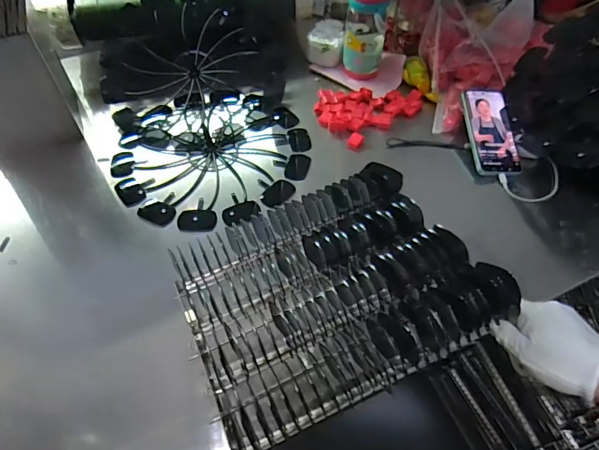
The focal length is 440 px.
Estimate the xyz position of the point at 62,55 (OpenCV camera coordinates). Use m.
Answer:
(-0.433, -0.310, 0.799)

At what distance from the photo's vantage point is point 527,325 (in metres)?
0.427

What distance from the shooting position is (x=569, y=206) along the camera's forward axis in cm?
70.4

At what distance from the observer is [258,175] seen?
71.0 centimetres

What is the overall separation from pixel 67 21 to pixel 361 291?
27.42 inches

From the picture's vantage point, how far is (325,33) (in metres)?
0.866

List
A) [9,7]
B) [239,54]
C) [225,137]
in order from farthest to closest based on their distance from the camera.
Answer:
1. [239,54]
2. [225,137]
3. [9,7]

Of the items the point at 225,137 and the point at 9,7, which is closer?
the point at 9,7

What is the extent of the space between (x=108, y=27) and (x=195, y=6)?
0.532 feet

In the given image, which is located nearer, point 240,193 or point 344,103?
point 240,193

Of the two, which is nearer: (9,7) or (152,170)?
(9,7)

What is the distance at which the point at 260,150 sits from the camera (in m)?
0.750

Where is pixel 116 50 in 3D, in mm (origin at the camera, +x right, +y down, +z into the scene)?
(-338, -322, 806)

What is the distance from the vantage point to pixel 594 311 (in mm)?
770

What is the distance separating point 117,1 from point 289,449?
110.6 centimetres

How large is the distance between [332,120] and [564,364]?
51.8 centimetres

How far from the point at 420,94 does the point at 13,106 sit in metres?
0.684

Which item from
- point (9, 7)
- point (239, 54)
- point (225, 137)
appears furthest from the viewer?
point (239, 54)

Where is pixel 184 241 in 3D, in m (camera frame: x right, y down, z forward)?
(-0.173, 0.025, 0.658)

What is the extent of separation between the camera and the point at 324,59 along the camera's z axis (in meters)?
0.876

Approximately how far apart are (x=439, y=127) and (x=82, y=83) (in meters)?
0.723

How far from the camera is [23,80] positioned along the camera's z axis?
65.6 centimetres

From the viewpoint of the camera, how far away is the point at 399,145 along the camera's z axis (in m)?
0.767
